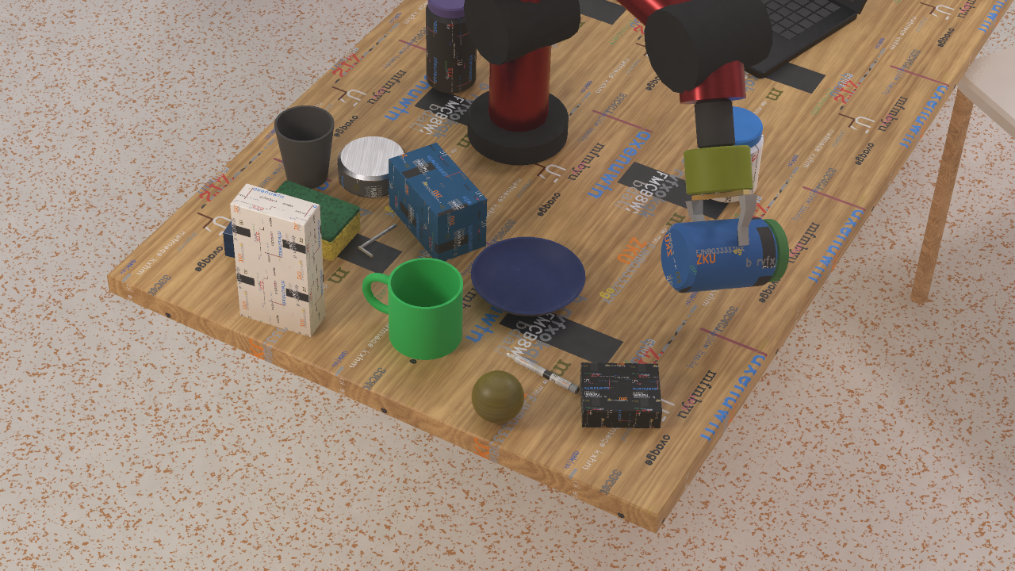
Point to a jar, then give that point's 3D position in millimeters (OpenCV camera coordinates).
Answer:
(721, 255), at (232, -32, 2128)

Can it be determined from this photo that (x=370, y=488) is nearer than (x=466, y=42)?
No

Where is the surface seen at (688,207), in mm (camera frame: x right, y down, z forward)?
(205, -88, 2225)

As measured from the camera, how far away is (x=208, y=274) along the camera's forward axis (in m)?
2.28

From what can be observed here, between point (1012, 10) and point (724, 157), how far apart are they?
191.6cm

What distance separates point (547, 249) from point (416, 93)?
35.7cm

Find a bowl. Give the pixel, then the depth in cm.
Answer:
[528,276], 228.6 cm

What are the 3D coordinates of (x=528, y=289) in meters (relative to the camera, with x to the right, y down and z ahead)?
(0.024, 0.004, 2.270)

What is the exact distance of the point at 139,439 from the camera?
2.96 meters

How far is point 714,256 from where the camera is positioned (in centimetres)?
212.4

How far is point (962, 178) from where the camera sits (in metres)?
3.47

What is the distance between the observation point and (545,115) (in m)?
2.44

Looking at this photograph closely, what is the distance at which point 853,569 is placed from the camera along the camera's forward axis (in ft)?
9.23

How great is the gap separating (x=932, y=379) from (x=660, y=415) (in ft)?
3.66

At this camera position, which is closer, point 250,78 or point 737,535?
point 737,535

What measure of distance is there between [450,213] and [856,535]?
94.1 cm

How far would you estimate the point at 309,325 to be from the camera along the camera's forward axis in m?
2.19

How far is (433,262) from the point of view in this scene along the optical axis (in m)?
2.19

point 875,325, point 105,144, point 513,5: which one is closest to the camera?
point 513,5
